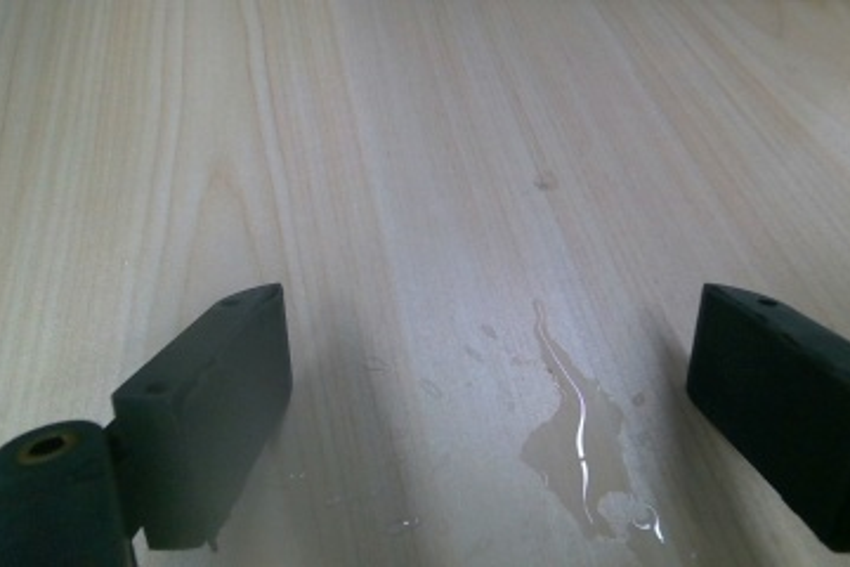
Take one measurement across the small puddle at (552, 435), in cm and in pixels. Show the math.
True size ≈ 2.0 cm
Edges: (523, 457), (605, 397)
Size in pixels = √((605 - 523)² + (457 - 397)²) = 102 px
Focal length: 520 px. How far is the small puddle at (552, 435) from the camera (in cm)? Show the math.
Distance from the camera = focal length · true size / size in pixels = 520 · 2.0 / 102 = 10.2 cm
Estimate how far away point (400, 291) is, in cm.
11.3
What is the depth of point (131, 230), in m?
0.121
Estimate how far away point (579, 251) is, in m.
0.117
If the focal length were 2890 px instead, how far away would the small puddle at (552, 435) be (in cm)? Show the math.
Distance from the camera = focal length · true size / size in pixels = 2890 · 2.0 / 102 = 56.7 cm
